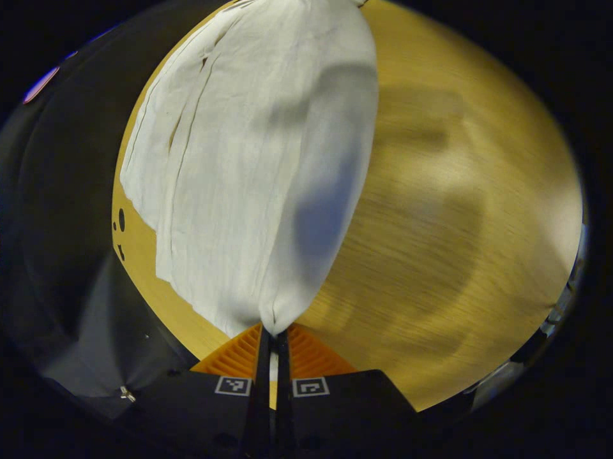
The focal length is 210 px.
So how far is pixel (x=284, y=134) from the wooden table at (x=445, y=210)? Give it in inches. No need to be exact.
approximately 4in
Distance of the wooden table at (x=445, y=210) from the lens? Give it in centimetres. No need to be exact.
approximately 8cm
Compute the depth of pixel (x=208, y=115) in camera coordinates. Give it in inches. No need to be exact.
approximately 6in
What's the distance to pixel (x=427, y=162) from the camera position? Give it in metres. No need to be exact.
approximately 0.08m
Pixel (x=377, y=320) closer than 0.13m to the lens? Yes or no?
yes
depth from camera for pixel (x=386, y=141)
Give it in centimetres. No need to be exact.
approximately 9cm
